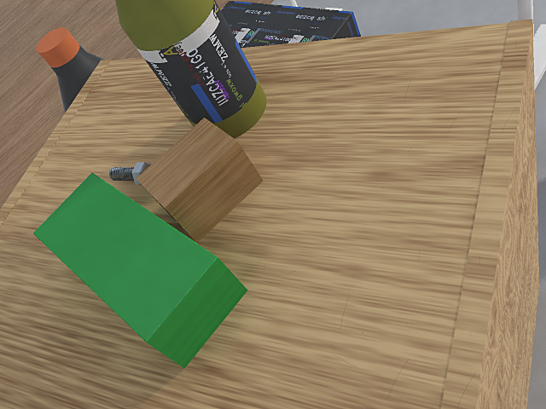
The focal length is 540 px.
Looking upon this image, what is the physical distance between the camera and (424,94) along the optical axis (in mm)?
269

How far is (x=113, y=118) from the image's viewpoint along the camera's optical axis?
0.365m

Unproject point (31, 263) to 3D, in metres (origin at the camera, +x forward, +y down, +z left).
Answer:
(0.310, 0.034, 0.139)

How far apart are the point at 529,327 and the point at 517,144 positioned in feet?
0.695

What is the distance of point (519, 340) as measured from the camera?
0.329 m

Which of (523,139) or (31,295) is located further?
(31,295)

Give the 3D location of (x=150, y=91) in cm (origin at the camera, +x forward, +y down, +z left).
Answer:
(36.6, -7.7, 8.3)

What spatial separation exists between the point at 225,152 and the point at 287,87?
0.080m

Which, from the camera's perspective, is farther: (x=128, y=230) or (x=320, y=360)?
(x=128, y=230)

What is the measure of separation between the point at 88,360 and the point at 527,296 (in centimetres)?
28.0

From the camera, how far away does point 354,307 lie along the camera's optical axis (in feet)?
0.713

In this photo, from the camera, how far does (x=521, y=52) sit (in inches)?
10.24

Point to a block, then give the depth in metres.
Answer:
(201, 178), 0.252 metres

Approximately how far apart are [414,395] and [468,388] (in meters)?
0.019

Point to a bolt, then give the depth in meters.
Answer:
[128, 172], 0.309 meters

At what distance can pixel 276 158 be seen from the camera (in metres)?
0.283

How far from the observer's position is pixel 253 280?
24.4cm

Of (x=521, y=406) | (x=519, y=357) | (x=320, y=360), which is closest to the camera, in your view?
(x=320, y=360)

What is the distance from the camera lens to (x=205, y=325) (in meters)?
0.229
